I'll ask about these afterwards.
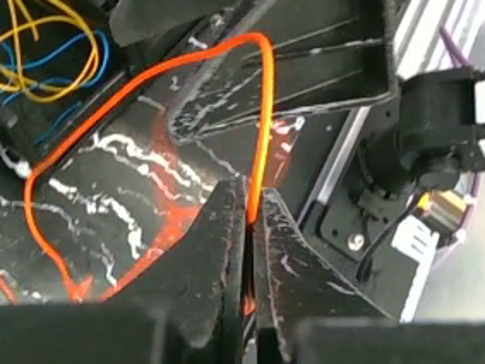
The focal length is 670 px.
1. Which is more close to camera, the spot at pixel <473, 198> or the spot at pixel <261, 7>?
the spot at pixel <261, 7>
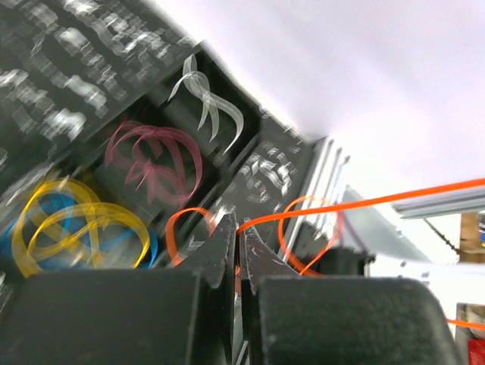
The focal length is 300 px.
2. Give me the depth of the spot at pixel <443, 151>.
approx. 22.8 inches
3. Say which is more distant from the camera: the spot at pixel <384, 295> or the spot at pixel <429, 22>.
the spot at pixel <429, 22>
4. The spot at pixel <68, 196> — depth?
approx. 13.6 inches
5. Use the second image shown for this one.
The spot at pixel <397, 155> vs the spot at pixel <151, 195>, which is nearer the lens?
the spot at pixel <151, 195>
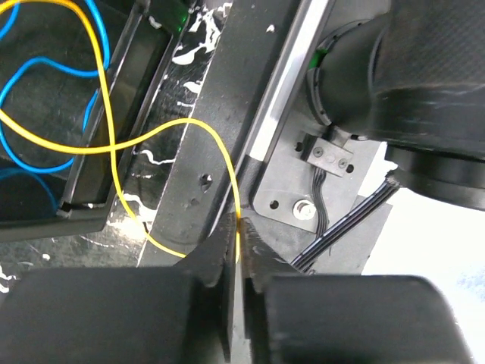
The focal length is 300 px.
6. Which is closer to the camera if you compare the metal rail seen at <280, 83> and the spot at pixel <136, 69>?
the spot at pixel <136, 69>
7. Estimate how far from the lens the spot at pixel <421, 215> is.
approx. 9.1 inches
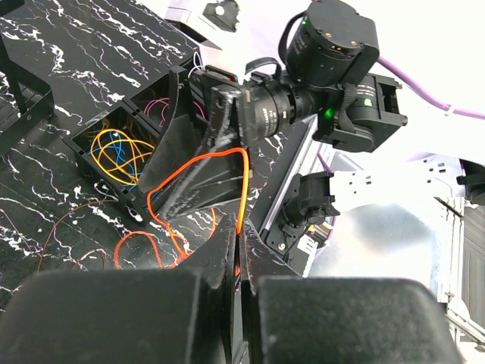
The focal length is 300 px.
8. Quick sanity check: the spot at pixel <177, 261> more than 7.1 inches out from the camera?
no
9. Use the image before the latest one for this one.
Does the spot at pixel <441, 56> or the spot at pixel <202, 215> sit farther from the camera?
the spot at pixel <202, 215>
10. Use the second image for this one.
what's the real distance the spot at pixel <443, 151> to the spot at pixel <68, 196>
approx. 25.6 inches
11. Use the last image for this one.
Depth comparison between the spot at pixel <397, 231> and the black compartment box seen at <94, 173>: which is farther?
the spot at pixel <397, 231>
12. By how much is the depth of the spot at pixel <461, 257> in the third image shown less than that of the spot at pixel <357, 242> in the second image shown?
15.6 inches
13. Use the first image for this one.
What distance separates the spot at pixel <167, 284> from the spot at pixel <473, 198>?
approx. 24.9 inches
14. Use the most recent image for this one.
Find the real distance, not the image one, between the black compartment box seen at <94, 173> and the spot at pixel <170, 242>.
approx. 6.9 inches
